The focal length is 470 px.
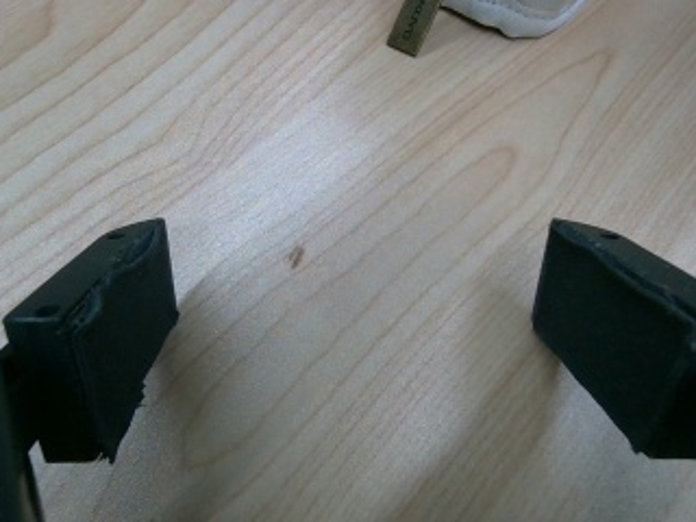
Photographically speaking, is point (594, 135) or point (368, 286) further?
point (594, 135)

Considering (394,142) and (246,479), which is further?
(394,142)

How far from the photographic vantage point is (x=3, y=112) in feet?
0.397

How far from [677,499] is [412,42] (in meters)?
0.124

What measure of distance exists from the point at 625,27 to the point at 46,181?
17.0cm

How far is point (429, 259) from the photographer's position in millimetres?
110

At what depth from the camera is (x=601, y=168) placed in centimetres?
12.4

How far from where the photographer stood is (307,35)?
0.138 m

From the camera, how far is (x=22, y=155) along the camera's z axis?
116 millimetres

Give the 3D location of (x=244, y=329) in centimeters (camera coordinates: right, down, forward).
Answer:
(-2.2, 1.5, 10.1)

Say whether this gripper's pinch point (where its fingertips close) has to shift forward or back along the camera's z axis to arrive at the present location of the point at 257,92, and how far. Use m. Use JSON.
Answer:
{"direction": "forward", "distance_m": 0.021}

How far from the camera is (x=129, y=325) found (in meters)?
0.072

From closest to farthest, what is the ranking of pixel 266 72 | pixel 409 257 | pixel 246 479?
1. pixel 246 479
2. pixel 409 257
3. pixel 266 72

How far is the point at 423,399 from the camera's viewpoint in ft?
0.320

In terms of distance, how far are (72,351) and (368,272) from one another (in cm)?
6.4

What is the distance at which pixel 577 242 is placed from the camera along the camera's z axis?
3.16 inches

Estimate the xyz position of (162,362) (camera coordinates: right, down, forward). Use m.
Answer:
(-0.039, 0.021, 0.097)

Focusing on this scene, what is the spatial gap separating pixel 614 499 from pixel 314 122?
107mm

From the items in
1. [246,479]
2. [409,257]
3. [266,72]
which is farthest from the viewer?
[266,72]

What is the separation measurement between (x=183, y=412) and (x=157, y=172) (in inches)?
2.33

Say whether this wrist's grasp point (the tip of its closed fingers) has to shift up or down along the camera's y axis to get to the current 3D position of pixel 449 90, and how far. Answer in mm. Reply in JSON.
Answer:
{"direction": "up", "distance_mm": 43}

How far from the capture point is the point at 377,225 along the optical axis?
113 millimetres

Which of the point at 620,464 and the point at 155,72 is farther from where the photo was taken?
the point at 155,72

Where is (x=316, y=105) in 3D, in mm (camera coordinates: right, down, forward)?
(-9, -42, 127)

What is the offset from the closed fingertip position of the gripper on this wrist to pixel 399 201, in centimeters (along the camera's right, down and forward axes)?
(1.3, -1.0, 0.9)

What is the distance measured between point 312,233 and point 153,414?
52 mm

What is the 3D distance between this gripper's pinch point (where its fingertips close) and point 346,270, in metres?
0.007
